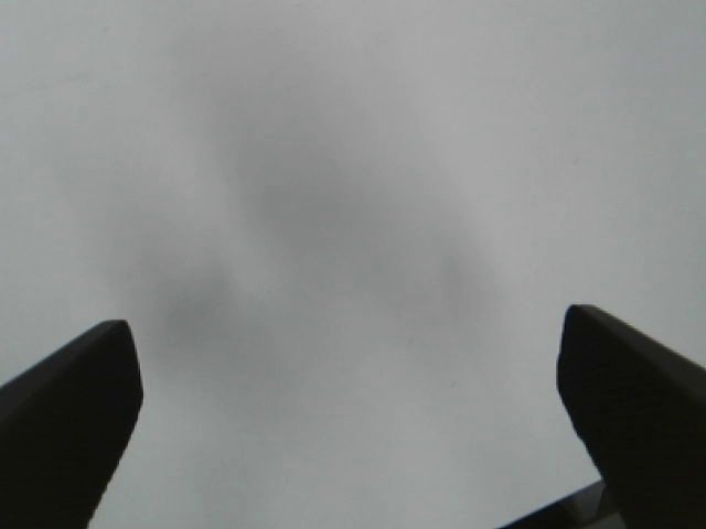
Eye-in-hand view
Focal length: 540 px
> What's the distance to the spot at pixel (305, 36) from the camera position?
0.254 meters
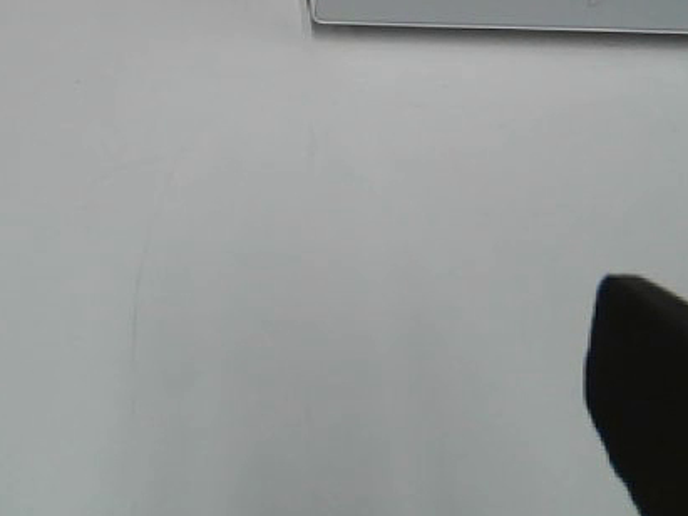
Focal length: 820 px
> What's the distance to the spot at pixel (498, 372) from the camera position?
0.407 meters
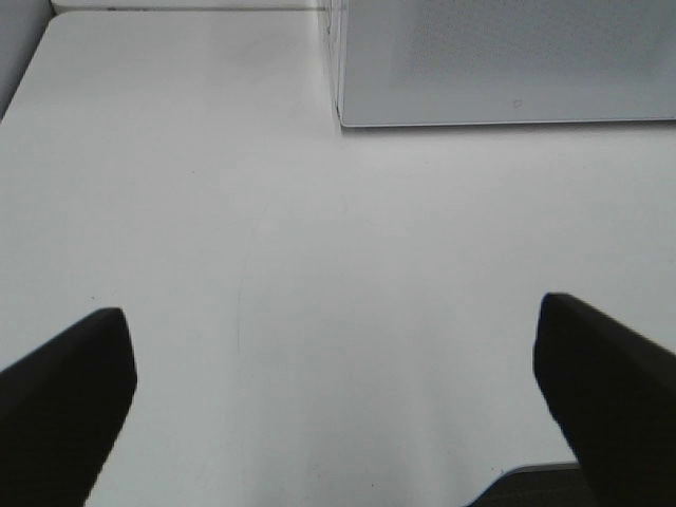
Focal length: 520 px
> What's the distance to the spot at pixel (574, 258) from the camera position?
0.446 meters
